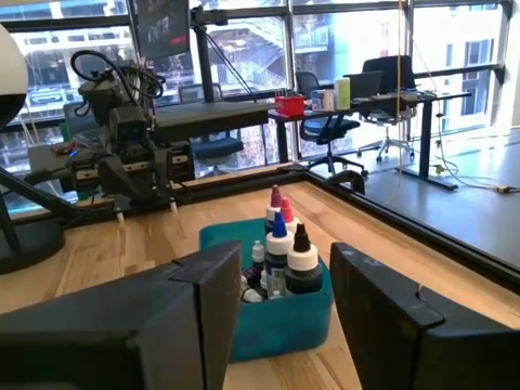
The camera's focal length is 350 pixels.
Is it a move to the right to line the TCP up with the small bottle at (304, 270)? Yes or no?
Answer: Yes.
How far from the tips of my gripper is the teal box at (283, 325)?
Answer: Roughly 0.225 metres.
In the wrist camera, up or down from the end effector centerline, how far is the small bottle at (304, 270)?
Answer: Just 0.114 metres down.
